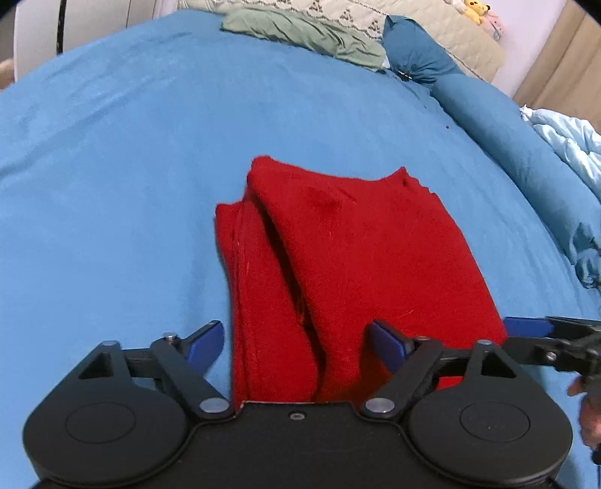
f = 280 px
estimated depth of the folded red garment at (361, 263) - 172 mm
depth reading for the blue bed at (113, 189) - 178 mm
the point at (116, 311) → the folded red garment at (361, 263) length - 150 mm
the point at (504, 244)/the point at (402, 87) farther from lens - the point at (402, 87)
